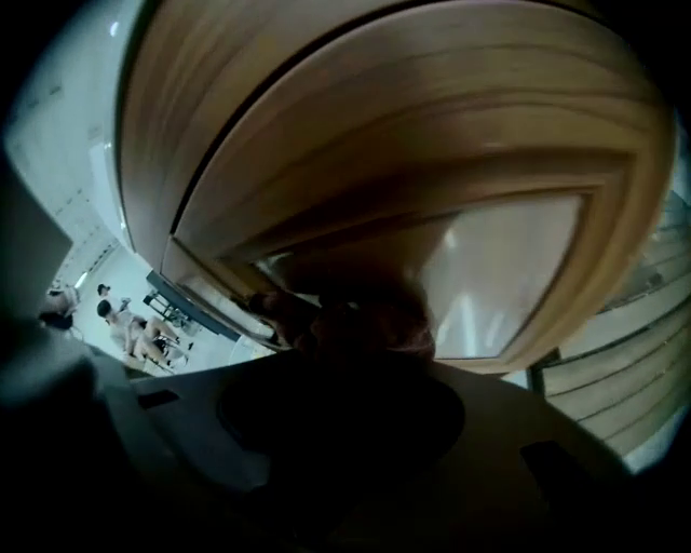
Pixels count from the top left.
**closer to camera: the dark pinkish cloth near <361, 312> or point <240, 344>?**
The nearer one is the dark pinkish cloth near <361, 312>.

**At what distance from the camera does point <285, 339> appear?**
Depth: 4 inches.

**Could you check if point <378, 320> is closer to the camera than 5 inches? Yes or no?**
Yes

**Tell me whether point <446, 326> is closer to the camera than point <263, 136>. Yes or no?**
No

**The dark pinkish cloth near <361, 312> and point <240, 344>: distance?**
roughly 32 inches

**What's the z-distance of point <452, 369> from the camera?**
Its depth is about 3 inches.

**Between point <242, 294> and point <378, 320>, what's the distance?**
approx 5 inches

